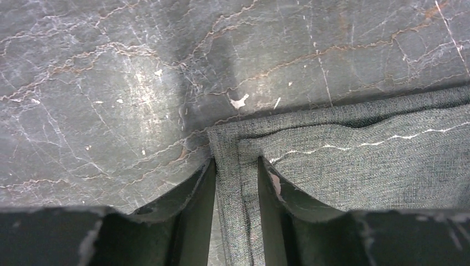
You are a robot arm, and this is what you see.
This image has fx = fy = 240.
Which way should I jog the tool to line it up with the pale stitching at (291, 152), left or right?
right
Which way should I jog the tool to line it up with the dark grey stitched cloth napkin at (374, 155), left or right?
right
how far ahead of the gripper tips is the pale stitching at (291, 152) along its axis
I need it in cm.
0.7 cm
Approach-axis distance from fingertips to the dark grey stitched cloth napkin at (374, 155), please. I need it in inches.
0.4 in
